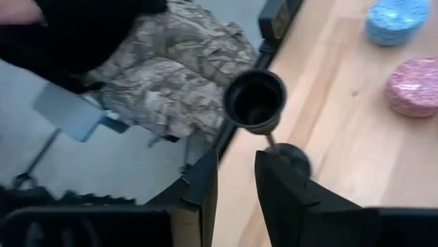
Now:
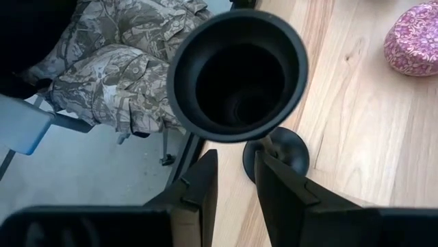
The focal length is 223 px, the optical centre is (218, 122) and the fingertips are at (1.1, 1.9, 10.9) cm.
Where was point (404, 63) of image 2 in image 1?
[397, 104]
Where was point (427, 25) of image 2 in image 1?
[418, 76]
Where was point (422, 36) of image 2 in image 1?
[413, 84]
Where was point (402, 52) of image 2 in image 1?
[395, 95]
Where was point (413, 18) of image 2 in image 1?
[408, 69]
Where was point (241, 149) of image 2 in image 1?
[254, 160]
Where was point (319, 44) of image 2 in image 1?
[332, 80]
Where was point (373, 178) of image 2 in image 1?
[365, 196]
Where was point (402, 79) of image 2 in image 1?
[398, 117]
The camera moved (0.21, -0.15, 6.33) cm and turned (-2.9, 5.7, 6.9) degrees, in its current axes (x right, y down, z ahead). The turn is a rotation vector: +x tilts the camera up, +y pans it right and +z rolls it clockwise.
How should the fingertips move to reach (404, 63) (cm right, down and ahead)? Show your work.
Match in image 1: (397, 104)
Lens distortion: small
Without the rotation = (397, 104) rotated by (2.9, -5.7, -6.9) degrees = (360, 75)
Shift in x = 360 - 404 = -44 px
Pixels from centre = 360 - 218 = 142 px
Depth = (focal length * move right - pixels from centre * move ahead) / shift = (223 * 0.21 - 142 * 6.33) / (-44) = (46.83 - 898.86) / (-44) = -852.03 / (-44) = 19.4 cm
Right of the camera ≈ 16.4 cm
Down from the camera ≈ -5.1 cm
From the fingertips = (right, down, depth) - fingertips = (16.4, -5.1, 19.4) - (1.1, 1.9, 10.9) = (15.3, -7.0, 8.5) cm
Would the fingertips close on that exact spot? no
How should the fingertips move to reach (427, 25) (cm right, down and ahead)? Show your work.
Match in image 1: (418, 76)
Lens distortion: small
Without the rotation = (418, 76) rotated by (2.9, -5.7, -6.9) degrees = (377, 47)
Shift in x = 377 - 427 = -50 px
Pixels from centre = 377 - 218 = 159 px
Depth = (focal length * move right - pixels from centre * move ahead) / shift = (223 * 0.21 - 159 * 6.33) / (-50) = (46.83 - 1006.47) / (-50) = -959.64 / (-50) = 19.2 cm
Right of the camera ≈ 18.2 cm
Down from the camera ≈ -8.4 cm
From the fingertips = (right, down, depth) - fingertips = (18.2, -8.4, 19.2) - (1.1, 1.9, 10.9) = (17.1, -10.3, 8.3) cm
Would the fingertips close on that exact spot? no
